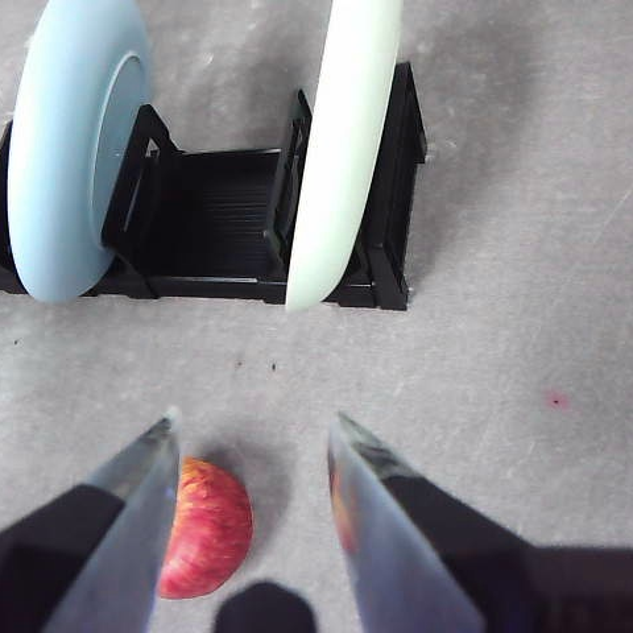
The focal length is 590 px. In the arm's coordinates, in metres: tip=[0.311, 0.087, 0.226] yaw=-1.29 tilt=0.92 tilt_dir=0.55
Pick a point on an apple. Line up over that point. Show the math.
Apple: at (210, 528)
Going straight down, the gripper lands at: (389, 552)
Offset right in the image ≈ -0.078 m
Offset up in the image ≈ 0.008 m
Image right, in the arm's axes = (cos(yaw), sin(yaw)) = (cos(-1.29), sin(-1.29)) = (0.277, -0.961)
Image up, in the arm's axes = (-sin(yaw), cos(yaw)) = (0.961, 0.277)
Move = offset right * image right + offset up * image up = -0.078 * (0.277, -0.961) + 0.008 * (0.961, 0.277) = (-0.014, 0.077) m
Goal = tip + move = (0.311, 0.087) + (-0.014, 0.077) = (0.297, 0.164) m
Length of the move = sqrt((-0.014)^2 + 0.077^2) = 0.078 m
Lined up already (within 0.02 m)? 0.078 >= 0.02, so no
